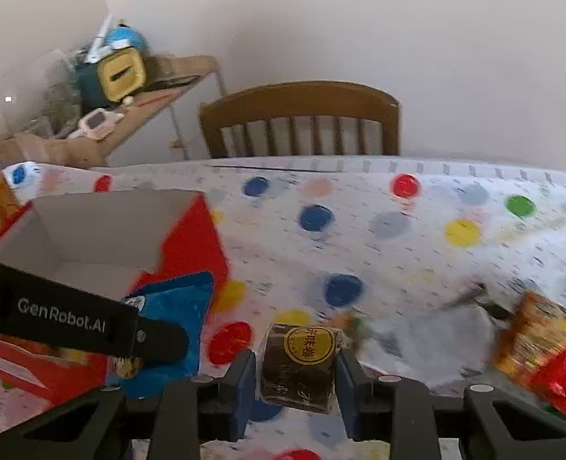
From the camera's viewpoint, is the small dark brown cake wrapper at (299,367) closer in than pixel (202,206)? (Y/N) Y
How much distance separates the camera from pixel (106,319)? (Unit: centimeters) Round it. 13 cm
Tell me how far into the scene pixel (528,62) sits, measured from the camera. (Unit: centimeters) Round it. 96 cm
What is the Euclidean distance between the small dark brown cake wrapper at (299,367) and pixel (317,275)? (Unit: centimeters) Round it. 30 cm
Estimate how far from the lens pixel (434,139) is. (Unit: centimeters) Round it. 119 cm
How far into the scene is pixel (205,358), counting from the camera? (Unit: centimeters) Round it. 37 cm
How far does pixel (317,275) lie from the point of view of this shot? (Unit: centimeters) Round it. 43 cm
Looking at this photo, what's the depth of pixel (292,239)? (Unit: centimeters) Round it. 49 cm
